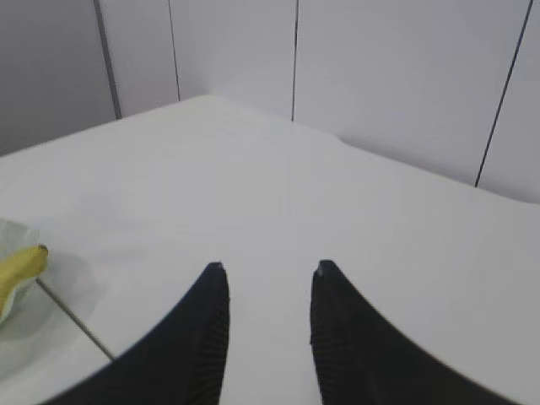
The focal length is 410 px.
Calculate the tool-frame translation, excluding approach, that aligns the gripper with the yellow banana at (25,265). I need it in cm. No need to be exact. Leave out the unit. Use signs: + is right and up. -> -25, -18
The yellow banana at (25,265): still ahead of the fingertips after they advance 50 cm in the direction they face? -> no
